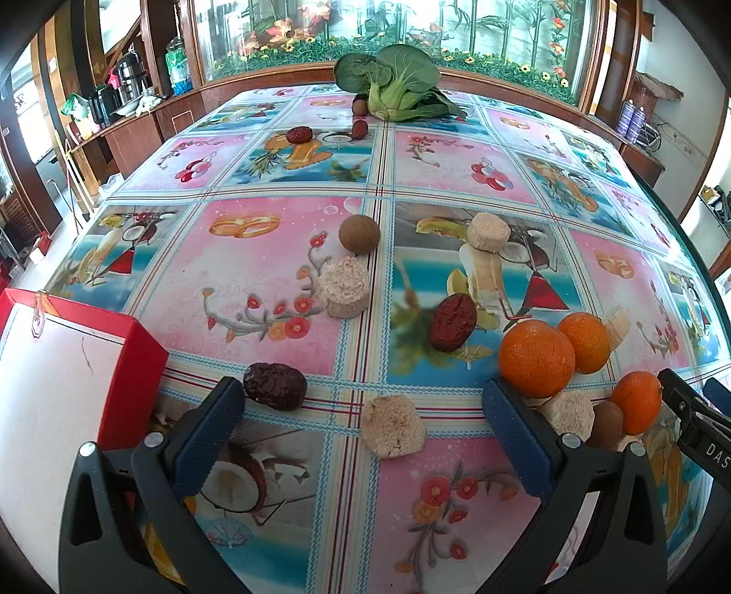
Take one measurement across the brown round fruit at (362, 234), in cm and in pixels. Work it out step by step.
Real size ~ 2.2 cm
Edge pixels: (338, 234), (379, 234)
Size in pixels = 379 - 338 = 41 px
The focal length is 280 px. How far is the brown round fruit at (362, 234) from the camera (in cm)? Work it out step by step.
Depth = focal length * real size / size in pixels = 280 * 2.2 / 41 = 15.0 cm
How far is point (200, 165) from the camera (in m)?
0.232
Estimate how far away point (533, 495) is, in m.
0.056
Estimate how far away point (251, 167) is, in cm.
22.2
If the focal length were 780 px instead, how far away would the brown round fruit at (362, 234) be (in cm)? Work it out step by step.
Depth = focal length * real size / size in pixels = 780 * 2.2 / 41 = 41.9 cm
